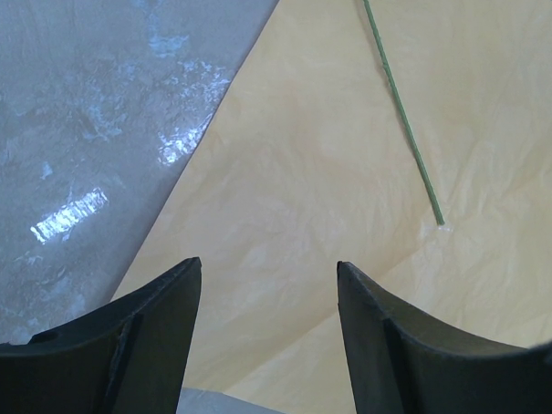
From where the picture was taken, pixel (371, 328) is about nine centimetres away.
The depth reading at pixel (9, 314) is twenty-six centimetres.
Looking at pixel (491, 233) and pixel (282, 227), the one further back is pixel (491, 233).
